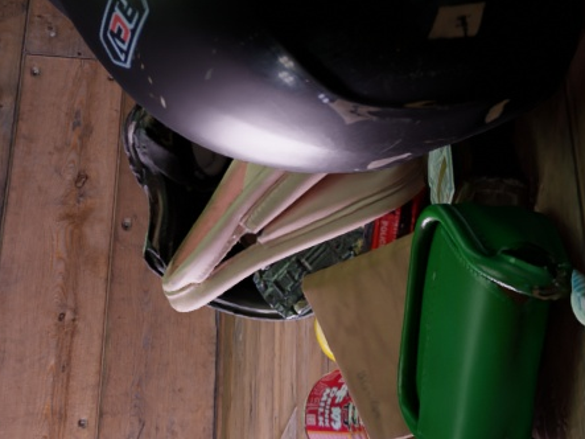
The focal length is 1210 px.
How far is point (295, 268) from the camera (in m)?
0.942
